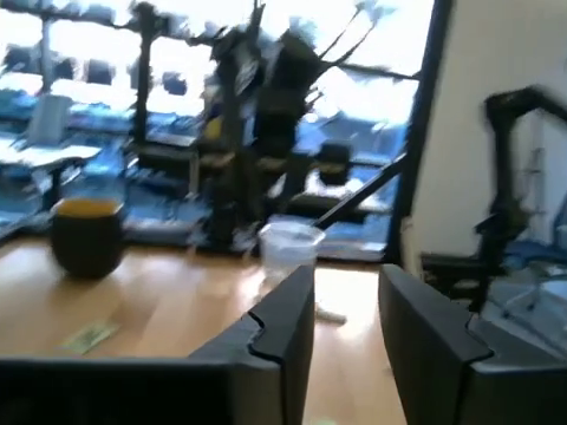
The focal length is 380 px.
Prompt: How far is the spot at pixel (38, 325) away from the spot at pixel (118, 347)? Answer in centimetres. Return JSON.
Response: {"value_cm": 10.7}

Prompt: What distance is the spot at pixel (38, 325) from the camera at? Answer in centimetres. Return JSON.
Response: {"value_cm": 45.3}

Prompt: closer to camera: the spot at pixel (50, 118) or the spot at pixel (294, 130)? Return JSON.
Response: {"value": "spot at pixel (294, 130)"}

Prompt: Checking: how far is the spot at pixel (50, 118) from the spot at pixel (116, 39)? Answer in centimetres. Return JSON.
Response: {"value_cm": 93.2}

